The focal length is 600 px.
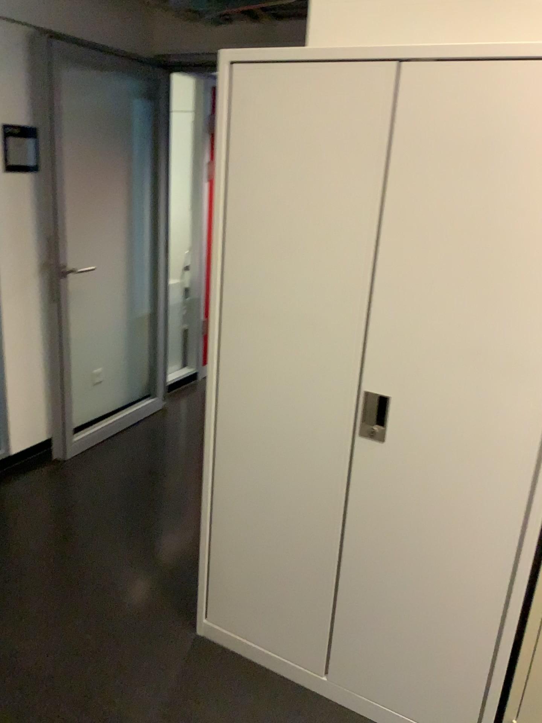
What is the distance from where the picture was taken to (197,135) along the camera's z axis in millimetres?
4191

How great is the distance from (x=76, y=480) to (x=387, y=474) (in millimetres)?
1918

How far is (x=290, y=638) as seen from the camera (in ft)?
6.49

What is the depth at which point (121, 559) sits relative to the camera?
8.11ft

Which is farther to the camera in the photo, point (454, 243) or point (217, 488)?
point (217, 488)

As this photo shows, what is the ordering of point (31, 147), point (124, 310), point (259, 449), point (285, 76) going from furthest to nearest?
point (124, 310)
point (31, 147)
point (259, 449)
point (285, 76)

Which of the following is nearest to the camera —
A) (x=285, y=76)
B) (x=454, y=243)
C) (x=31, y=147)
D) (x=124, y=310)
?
(x=454, y=243)

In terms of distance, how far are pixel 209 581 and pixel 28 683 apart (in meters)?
0.63

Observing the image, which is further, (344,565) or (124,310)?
(124,310)

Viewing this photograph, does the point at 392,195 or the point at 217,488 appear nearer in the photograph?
the point at 392,195

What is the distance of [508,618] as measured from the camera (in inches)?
61.7

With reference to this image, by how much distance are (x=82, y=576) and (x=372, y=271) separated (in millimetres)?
1681

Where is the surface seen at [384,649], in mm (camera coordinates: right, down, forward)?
(341, 884, 1799)

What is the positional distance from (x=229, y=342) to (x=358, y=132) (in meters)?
0.69

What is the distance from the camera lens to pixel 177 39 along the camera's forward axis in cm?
345

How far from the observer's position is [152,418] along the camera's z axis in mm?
3824

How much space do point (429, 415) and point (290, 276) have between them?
525 millimetres

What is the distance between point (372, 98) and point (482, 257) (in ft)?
1.51

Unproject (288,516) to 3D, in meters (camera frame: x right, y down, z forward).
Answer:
(0.06, 0.51, 1.86)

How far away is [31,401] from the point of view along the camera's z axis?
10.5 ft

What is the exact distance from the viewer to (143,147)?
11.7 ft

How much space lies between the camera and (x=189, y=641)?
2.10 meters

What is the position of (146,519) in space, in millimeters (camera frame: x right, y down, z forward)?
(-563, 760, 2754)
